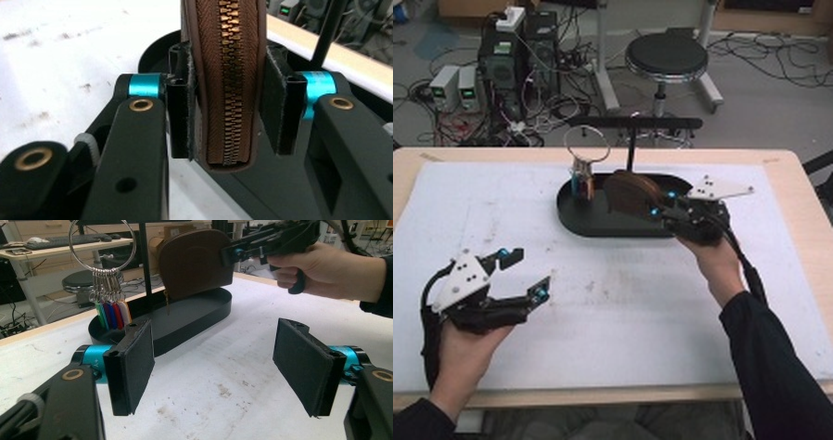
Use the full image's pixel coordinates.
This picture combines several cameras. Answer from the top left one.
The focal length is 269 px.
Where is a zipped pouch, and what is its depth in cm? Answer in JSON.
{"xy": [223, 54], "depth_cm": 9.5}
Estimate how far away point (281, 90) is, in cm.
8.5
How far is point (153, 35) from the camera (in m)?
0.370
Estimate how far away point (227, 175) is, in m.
0.183
